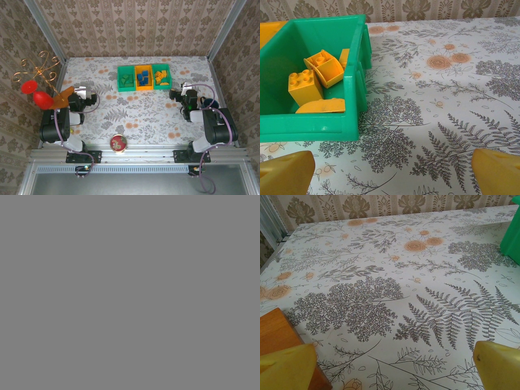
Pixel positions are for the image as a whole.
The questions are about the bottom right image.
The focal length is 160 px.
How far would my fingertips travel in a straight line to get to the flat orange sheet at column 271, row 333? A rough figure will do.
=> Roughly 152 mm
